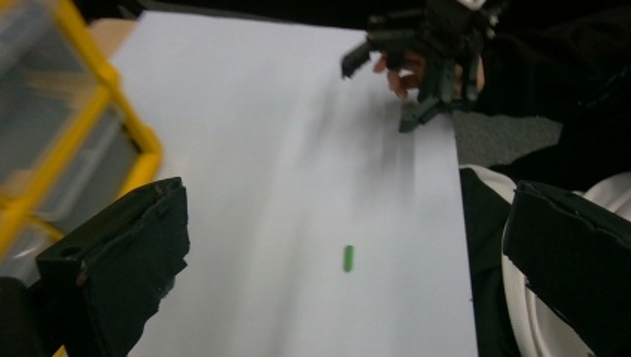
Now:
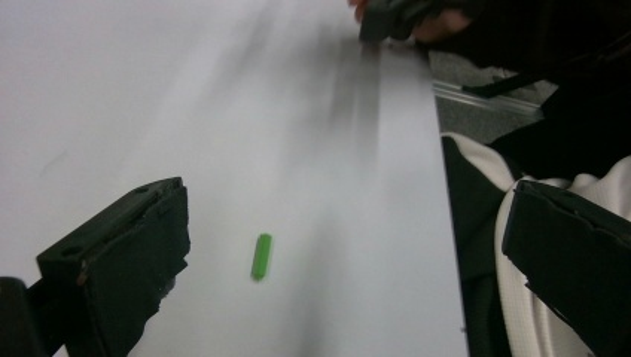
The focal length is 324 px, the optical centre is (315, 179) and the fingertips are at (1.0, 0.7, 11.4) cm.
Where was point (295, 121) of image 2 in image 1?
[358, 169]
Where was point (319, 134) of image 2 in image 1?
[374, 178]
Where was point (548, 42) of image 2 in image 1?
[537, 100]
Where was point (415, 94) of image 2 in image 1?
[441, 141]
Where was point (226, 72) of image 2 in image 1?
[311, 138]
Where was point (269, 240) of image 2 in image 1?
[352, 249]
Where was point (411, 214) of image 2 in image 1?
[437, 229]
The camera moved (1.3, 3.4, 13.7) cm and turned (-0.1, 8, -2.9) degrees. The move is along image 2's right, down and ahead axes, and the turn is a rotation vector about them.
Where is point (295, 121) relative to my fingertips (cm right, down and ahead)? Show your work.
Match in image 1: (358, 169)
Lens distortion: small
Without the rotation = (358, 169) rotated by (0.1, -8, 2.9) degrees = (313, 170)
Parallax in y = 170 - 121 = 49 px
Pixels from centre = 170 - 179 = -9 px
Depth = (focal length * move down - pixels from centre * move ahead) / parallax = (324 * 3.4 - (-9) * 13.7) / 49 = (1101.6 - (-123.3)) / 49 = 1224.9 / 49 = 25.0 cm
Right of the camera = (x - centre x) * depth / focal length = (295 - 315) * 25.0 / 324 = -1.5 cm
Down from the camera = (y - centre y) * depth / focal length = (121 - 179) * 25.0 / 324 = -4.5 cm
From the fingertips = (right, down, depth) - fingertips = (-1.5, -4.5, 25.0) - (1.0, 0.7, 11.4) = (-2.5, -5.2, 13.6) cm
Between the fingers? no
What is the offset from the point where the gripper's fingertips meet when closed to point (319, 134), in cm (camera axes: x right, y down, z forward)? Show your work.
Match in image 1: (374, 178)
Lens distortion: small
Without the rotation = (374, 178) rotated by (0.1, -8, 2.9) degrees = (328, 179)
Parallax in y = 179 - 134 = 45 px
Pixels from centre = 179 - 179 = 0 px
Depth = (focal length * move down - pixels from centre * move ahead) / parallax = (324 * 3.4 - 0 * 13.7) / 45 = (1101.6 - 0) / 45 = 1101.6 / 45 = 24.5 cm
Right of the camera = (x - centre x) * depth / focal length = (319 - 315) * 24.5 / 324 = 0.3 cm
Down from the camera = (y - centre y) * depth / focal length = (134 - 179) * 24.5 / 324 = -3.4 cm
From the fingertips = (right, down, depth) - fingertips = (0.3, -3.4, 24.5) - (1.0, 0.7, 11.4) = (-0.7, -4.1, 13.1) cm
Between the fingers? no
